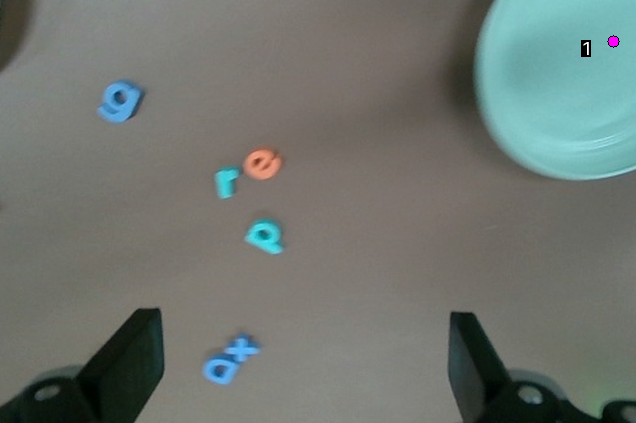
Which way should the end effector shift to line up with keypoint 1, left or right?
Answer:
right
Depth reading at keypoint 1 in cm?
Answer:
37.4
